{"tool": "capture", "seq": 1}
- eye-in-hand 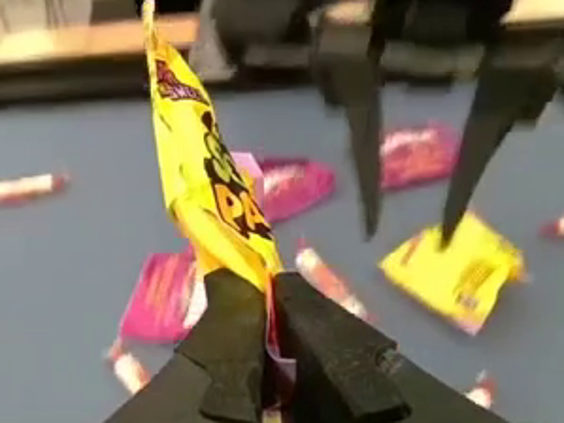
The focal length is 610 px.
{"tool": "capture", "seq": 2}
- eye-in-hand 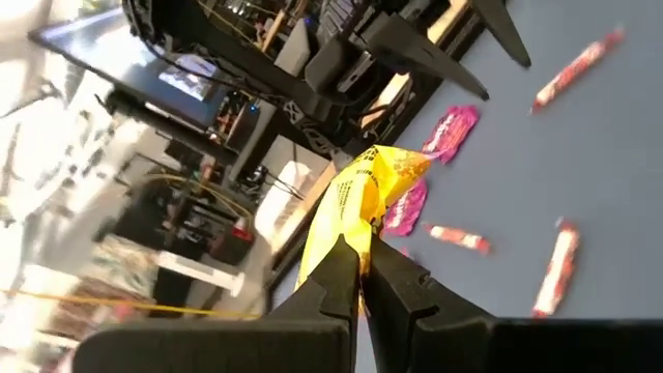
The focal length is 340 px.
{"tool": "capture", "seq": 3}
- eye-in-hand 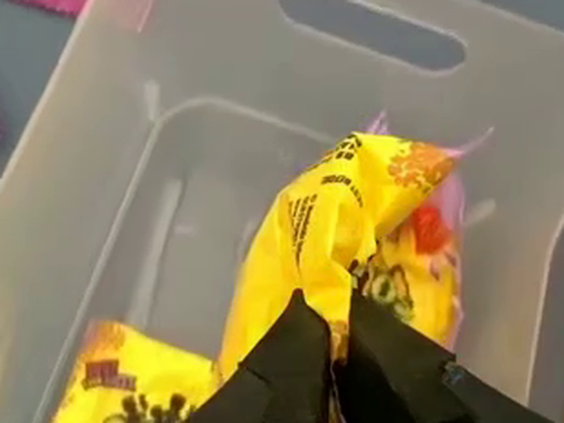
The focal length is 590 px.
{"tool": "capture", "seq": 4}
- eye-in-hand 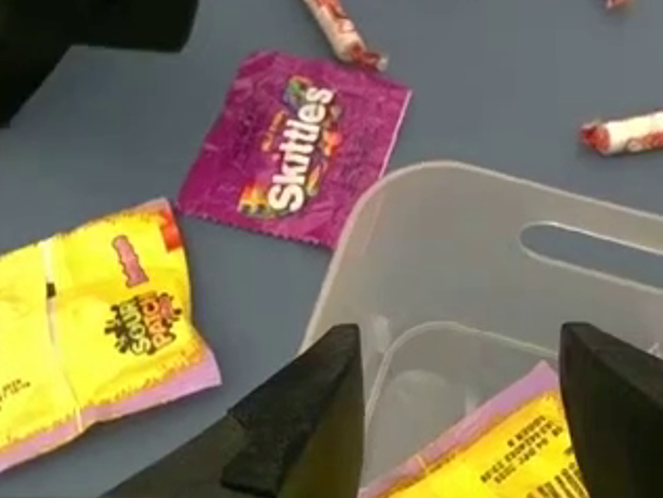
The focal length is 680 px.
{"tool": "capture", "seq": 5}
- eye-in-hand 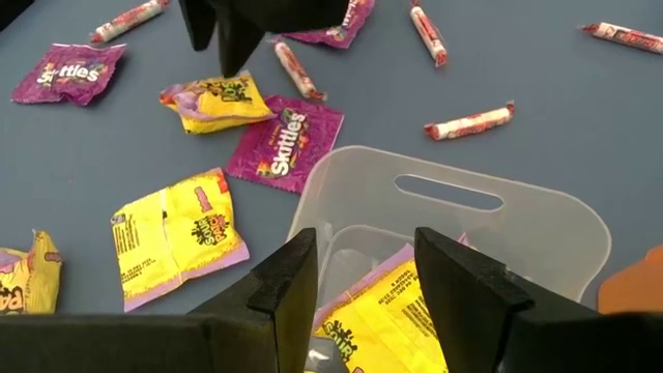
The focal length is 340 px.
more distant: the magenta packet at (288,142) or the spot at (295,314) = The magenta packet at (288,142)
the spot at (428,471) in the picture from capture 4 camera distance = 181 mm
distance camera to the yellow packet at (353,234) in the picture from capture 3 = 107 mm
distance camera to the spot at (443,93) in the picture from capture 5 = 288 mm
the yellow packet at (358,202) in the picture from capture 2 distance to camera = 102 mm
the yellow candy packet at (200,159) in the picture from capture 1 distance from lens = 118 mm
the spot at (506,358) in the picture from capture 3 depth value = 166 mm
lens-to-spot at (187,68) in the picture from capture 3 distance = 207 mm
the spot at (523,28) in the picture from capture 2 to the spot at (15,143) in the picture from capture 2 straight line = 5279 mm
